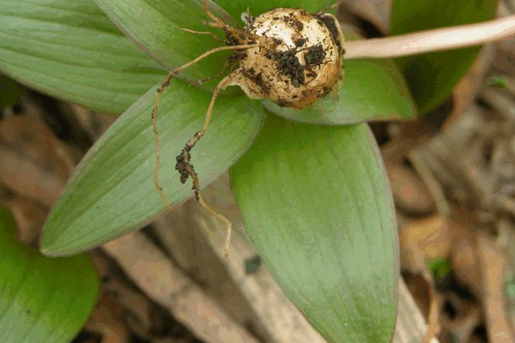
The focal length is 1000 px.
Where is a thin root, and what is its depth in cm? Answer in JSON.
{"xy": [157, 108], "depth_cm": 19.4}
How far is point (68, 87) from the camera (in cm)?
20.4
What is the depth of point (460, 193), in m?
0.270
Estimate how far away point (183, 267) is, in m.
0.248
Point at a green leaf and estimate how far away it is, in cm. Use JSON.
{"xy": [131, 165], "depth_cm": 19.3}
